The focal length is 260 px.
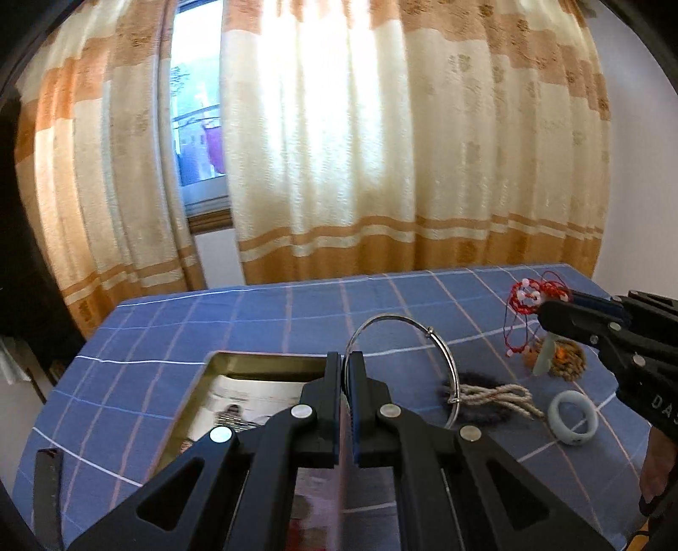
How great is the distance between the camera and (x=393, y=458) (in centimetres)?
6.6

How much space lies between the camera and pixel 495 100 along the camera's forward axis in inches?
22.45

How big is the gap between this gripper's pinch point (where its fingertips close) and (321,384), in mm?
35

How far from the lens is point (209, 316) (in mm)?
391

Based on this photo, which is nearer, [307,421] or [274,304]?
[307,421]

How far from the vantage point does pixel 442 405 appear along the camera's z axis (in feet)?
0.775

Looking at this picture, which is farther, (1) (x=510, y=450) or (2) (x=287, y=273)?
(2) (x=287, y=273)

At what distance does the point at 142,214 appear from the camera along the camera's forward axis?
56.5 cm

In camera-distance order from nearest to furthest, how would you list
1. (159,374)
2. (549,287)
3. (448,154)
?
(549,287), (159,374), (448,154)

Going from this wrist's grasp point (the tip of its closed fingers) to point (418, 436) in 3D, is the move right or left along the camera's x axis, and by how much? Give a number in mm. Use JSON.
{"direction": "right", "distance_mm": 23}

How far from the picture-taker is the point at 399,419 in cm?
7.4

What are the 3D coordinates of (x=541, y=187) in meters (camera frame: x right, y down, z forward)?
(0.839, -0.440, 0.786)

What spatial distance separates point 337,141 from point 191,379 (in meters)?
0.650

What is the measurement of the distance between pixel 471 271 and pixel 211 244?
0.790 m

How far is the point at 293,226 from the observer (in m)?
0.691

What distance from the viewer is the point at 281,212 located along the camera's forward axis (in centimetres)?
75.2

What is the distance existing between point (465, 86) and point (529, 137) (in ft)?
1.224

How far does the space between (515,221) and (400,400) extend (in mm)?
1023

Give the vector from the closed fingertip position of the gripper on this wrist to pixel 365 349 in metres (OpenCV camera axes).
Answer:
(0.031, 0.037, 0.190)

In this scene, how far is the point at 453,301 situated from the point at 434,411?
0.216 metres

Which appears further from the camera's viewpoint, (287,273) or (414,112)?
(287,273)

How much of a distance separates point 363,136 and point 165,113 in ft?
2.039

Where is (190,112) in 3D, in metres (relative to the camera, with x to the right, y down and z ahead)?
(-0.775, -0.922, 0.927)

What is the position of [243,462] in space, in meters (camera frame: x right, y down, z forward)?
(-0.029, 0.050, 0.061)

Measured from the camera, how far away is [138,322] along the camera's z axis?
384 millimetres

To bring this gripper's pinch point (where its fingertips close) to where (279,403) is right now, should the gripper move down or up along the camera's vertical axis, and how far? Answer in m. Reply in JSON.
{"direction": "down", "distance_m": 0.081}

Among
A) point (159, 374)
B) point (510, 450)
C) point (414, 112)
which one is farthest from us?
point (414, 112)
